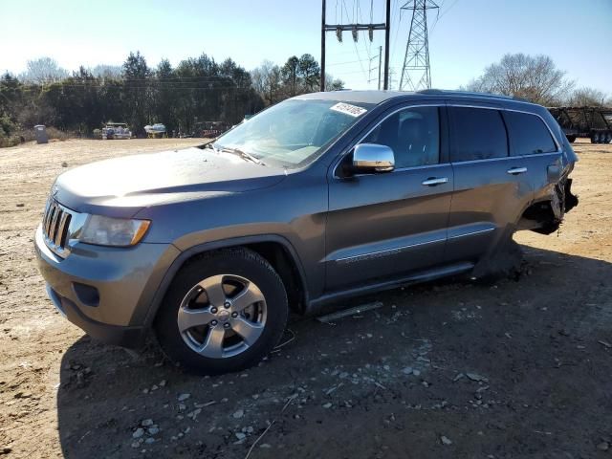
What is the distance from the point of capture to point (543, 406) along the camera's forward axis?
2867 millimetres

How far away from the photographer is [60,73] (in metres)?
75.9

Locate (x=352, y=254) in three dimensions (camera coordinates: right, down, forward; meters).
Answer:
(0.34, 0.19, 3.45)

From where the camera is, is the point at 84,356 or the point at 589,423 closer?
the point at 589,423

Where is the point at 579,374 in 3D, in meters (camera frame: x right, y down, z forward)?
(1.88, 1.00, 3.23)

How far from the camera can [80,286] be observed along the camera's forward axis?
2.68 m

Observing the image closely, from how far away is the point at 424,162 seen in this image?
3846mm

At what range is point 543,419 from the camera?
2.75 metres

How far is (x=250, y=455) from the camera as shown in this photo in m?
2.41

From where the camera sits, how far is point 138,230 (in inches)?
104

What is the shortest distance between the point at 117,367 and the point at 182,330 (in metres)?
0.65

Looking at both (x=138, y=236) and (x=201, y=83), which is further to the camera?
(x=201, y=83)

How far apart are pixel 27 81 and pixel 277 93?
34.9 m

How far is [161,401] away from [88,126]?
216ft

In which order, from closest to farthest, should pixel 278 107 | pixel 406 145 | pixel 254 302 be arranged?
pixel 254 302 < pixel 406 145 < pixel 278 107

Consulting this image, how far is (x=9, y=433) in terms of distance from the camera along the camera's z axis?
8.41 feet

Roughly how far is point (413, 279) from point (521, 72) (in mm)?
73882

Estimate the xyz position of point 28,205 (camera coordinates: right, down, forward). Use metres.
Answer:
(-4.83, -0.42, 8.16)

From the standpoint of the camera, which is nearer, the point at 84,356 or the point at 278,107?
the point at 84,356

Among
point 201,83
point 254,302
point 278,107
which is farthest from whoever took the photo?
point 201,83

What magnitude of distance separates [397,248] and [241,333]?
140 cm

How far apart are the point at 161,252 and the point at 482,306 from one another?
2.97 metres

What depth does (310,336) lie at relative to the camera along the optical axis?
366 cm
